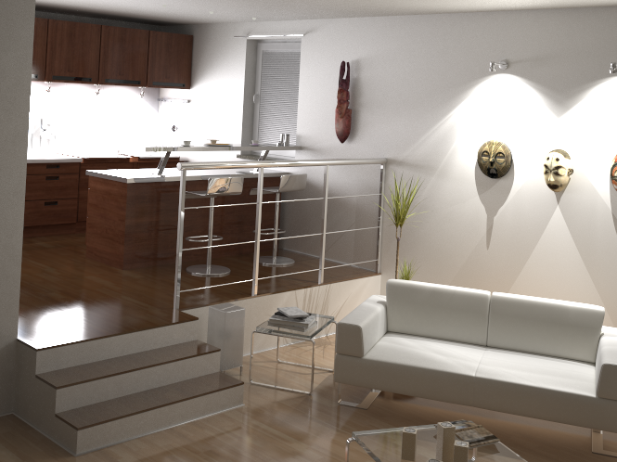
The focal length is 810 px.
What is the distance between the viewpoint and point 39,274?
6766 mm

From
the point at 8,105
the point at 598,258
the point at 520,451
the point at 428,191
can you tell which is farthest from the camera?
the point at 428,191

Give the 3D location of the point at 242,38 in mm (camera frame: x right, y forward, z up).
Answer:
(-719, 8668, 2090)

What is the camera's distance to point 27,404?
504 centimetres

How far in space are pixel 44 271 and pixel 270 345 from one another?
1.98 m

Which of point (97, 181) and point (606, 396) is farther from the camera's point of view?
point (97, 181)

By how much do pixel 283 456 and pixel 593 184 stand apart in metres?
3.04

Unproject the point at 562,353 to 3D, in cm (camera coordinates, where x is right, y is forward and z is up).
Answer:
(166, 557, -78)

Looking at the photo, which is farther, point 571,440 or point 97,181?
point 97,181

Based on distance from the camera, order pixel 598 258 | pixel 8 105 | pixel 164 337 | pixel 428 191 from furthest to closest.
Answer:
pixel 428 191
pixel 598 258
pixel 164 337
pixel 8 105

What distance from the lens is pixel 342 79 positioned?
24.9ft

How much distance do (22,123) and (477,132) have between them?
12.0 ft

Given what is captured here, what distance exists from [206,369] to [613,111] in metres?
3.42

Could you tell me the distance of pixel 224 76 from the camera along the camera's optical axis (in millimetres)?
8929

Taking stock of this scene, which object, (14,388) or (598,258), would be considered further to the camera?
(598,258)

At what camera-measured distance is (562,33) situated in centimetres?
612

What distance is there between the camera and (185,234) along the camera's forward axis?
7514 mm

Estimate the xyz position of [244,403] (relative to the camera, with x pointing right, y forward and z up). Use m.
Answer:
(-0.42, 5.56, -1.10)

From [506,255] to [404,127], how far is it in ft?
4.72

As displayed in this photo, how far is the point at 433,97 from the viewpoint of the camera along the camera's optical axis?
7002mm

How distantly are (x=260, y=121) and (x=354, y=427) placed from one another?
4.29 m

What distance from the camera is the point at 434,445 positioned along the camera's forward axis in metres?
4.46

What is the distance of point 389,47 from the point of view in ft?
23.9
